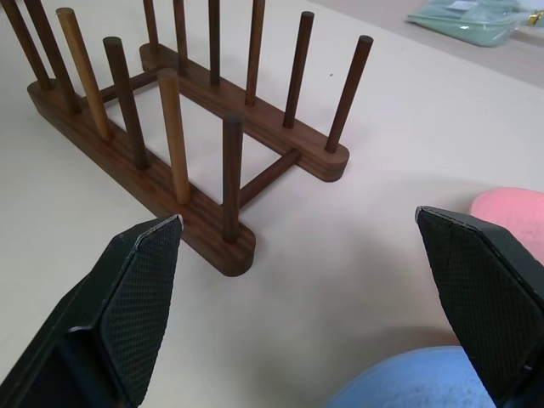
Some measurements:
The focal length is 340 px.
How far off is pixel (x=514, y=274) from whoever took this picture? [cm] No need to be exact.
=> 6 centimetres
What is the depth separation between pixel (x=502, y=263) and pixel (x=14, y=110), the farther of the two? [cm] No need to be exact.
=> 20 centimetres
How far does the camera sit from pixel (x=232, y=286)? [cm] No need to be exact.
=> 18 centimetres
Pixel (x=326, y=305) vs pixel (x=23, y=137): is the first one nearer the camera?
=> yes
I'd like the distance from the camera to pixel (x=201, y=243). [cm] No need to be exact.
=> 18 centimetres
